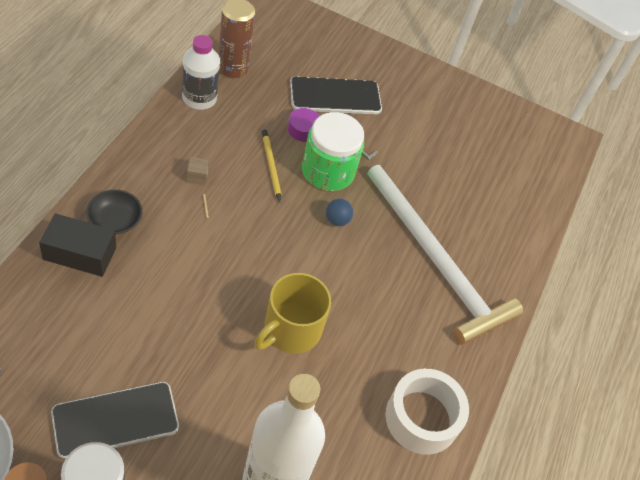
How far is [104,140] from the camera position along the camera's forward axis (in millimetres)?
2168

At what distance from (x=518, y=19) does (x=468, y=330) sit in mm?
1778

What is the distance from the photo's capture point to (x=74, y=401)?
106.6 cm

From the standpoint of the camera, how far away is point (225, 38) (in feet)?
4.49

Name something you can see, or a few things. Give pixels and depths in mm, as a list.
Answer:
- hammer [447, 266]: 1256 mm
- bottle [200, 74]: 1322 mm

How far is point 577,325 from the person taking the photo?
2072 millimetres

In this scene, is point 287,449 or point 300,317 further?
point 300,317

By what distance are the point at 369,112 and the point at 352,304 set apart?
379 millimetres

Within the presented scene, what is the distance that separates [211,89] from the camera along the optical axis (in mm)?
1359

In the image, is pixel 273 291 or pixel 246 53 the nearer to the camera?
pixel 273 291

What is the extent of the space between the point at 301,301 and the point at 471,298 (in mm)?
249

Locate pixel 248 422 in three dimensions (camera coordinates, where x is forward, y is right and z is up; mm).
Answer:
(1095, -93, -237)

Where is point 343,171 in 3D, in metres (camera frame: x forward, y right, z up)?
(1.290, 0.036, 0.105)

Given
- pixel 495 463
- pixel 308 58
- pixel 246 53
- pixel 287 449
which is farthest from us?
pixel 495 463

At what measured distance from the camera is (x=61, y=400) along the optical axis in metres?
1.07

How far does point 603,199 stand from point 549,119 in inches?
35.68

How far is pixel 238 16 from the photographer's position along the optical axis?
52.36 inches

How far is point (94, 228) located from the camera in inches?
46.19
